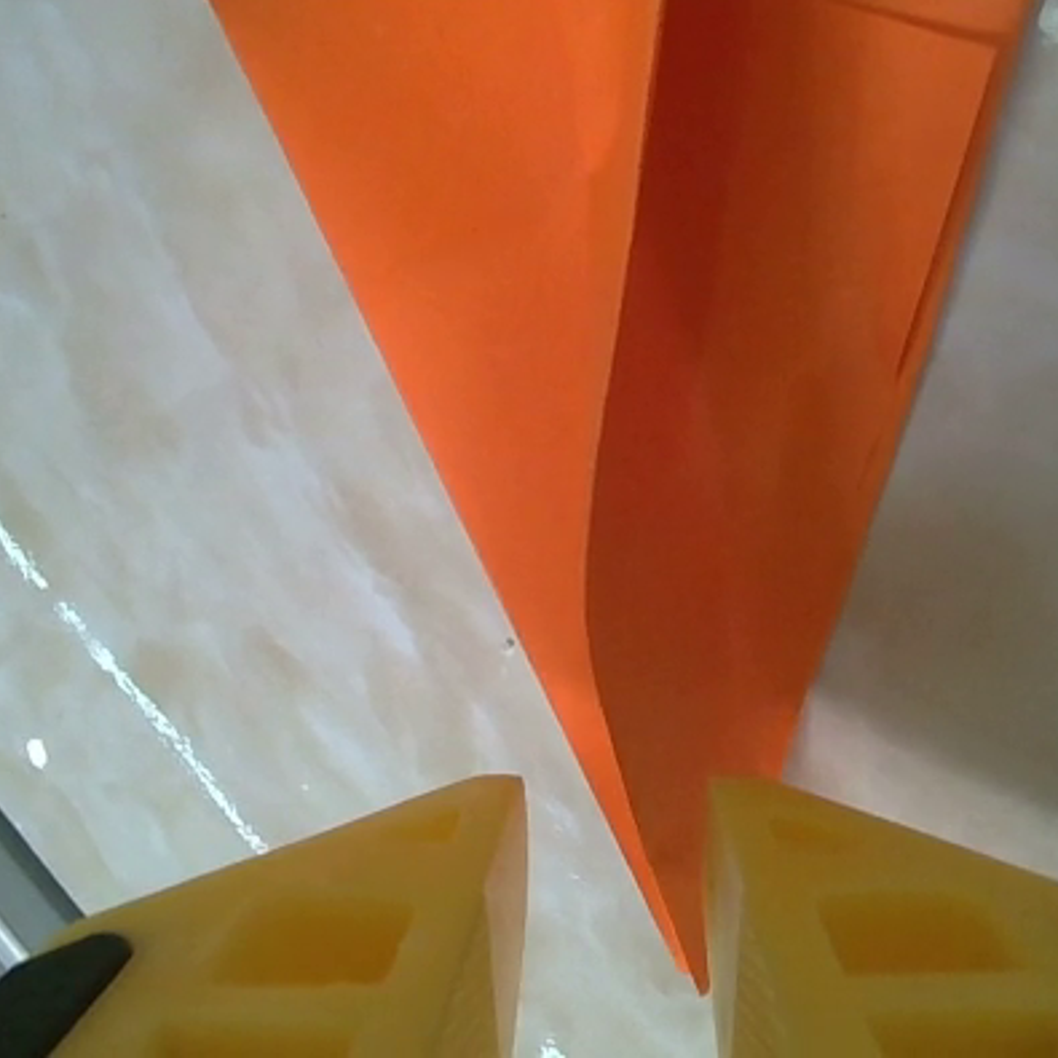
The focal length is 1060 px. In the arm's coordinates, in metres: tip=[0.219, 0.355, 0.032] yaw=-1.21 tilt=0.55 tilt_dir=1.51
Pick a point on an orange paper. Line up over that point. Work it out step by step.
Orange paper: at (638, 145)
Where the gripper would land: (715, 721)
Gap right in the picture: about -0.007 m
Gap up in the picture: about 0.059 m
Picture right, in the arm's axes = (cos(yaw), sin(yaw)) = (cos(-1.21), sin(-1.21)) = (0.353, -0.936)
Picture up, in the arm's axes = (-sin(yaw), cos(yaw)) = (0.936, 0.353)
Move = gap right * picture right + gap up * picture up = -0.007 * (0.353, -0.936) + 0.059 * (0.936, 0.353) = (0.053, 0.027) m
Goal = tip + move = (0.219, 0.355) + (0.053, 0.027) = (0.272, 0.382) m
Distance to move = sqrt(0.053^2 + 0.027^2) = 0.059 m
Lined up before moving (within 0.02 m)? 0.059 >= 0.02, so no
